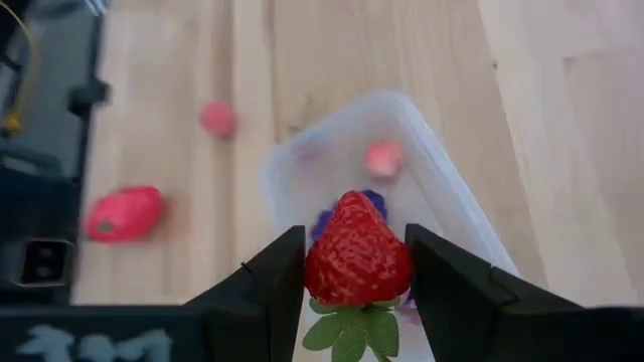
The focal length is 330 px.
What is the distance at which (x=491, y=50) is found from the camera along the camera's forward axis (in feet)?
0.861

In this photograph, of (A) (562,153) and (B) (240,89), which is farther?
(B) (240,89)

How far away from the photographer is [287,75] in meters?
0.311

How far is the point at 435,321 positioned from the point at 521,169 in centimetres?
19.8

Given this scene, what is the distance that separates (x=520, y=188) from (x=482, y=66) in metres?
0.103

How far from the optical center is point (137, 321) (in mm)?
34

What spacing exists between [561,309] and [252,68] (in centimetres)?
32.3

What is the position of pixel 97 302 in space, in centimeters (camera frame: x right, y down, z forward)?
(-22.0, 11.6, 31.3)

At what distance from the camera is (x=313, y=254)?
0.095 metres

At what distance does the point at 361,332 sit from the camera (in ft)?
0.301

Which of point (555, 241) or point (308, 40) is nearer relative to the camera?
point (555, 241)

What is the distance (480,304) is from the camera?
0.062m

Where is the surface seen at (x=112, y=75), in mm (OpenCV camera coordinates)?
(-250, -126, 381)

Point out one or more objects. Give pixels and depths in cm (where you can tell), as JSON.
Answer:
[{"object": "red strawberry", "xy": [358, 258], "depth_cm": 8.9}, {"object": "pink fruit", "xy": [382, 159], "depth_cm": 23.8}, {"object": "tupperware", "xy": [455, 205]}]

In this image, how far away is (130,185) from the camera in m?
0.334

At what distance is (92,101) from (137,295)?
231 mm

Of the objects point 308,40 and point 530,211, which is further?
point 308,40

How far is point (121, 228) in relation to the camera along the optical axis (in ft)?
0.917
